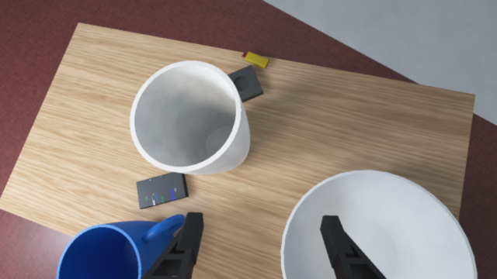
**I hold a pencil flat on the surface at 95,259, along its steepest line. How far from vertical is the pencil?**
4°.

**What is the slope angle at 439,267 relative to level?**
46°.

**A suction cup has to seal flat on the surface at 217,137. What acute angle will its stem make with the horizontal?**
90°.

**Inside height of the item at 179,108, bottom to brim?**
149 mm.

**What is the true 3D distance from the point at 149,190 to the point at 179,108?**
140 mm.

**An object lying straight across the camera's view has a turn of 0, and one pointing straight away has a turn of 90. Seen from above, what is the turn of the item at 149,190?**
14°.

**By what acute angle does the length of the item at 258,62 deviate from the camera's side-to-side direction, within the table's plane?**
27°.

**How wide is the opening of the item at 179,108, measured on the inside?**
90 mm.

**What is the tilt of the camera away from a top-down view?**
15°.

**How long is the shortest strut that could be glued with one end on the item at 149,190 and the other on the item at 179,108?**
34 mm.

